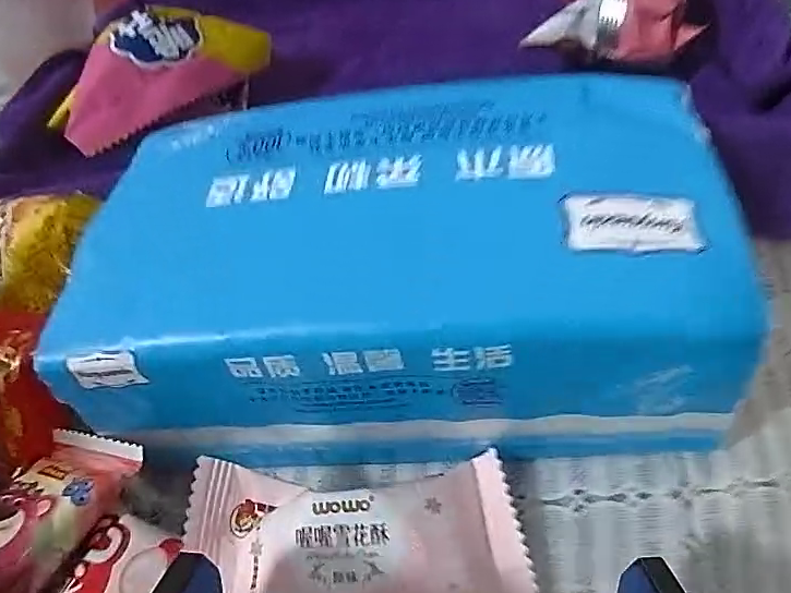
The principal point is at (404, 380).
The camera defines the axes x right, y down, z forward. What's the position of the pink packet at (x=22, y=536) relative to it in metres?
(-0.091, 0.033, 0.132)
